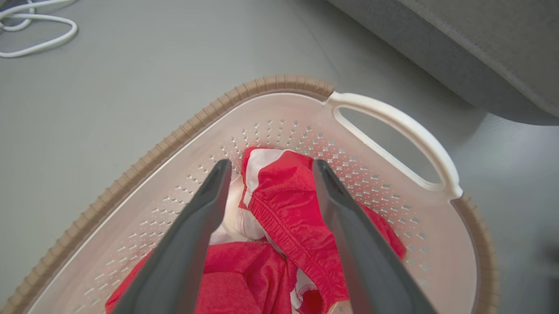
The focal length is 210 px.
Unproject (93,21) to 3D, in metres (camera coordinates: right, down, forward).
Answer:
(-0.328, -0.228, 0.356)

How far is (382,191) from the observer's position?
0.641 feet

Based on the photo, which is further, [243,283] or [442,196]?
[243,283]

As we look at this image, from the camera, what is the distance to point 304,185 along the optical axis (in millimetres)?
200

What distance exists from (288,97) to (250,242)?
0.14 m

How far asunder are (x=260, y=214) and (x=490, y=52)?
0.29 meters

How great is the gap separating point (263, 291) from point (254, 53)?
0.35 metres

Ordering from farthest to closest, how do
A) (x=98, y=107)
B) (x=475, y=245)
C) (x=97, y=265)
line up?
(x=98, y=107) > (x=97, y=265) > (x=475, y=245)

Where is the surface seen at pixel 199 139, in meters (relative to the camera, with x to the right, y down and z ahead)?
(-0.064, -0.009, 0.171)

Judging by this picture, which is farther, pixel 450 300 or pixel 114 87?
pixel 114 87

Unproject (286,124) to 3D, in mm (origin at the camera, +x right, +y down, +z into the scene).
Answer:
(7, -25, 206)

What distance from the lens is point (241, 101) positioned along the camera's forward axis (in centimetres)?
17.0

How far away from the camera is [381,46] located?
0.40 meters

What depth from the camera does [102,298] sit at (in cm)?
17.5

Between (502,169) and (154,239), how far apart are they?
49.1cm

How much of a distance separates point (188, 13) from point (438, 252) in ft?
1.60

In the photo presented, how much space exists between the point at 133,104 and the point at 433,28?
1.379 feet

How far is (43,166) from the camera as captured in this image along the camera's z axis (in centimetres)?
28.7

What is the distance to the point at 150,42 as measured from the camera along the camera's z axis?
0.35 meters

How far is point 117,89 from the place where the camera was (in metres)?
0.33

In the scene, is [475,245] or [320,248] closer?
[475,245]

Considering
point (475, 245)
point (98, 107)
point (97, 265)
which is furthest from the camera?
point (98, 107)

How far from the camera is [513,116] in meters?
0.26
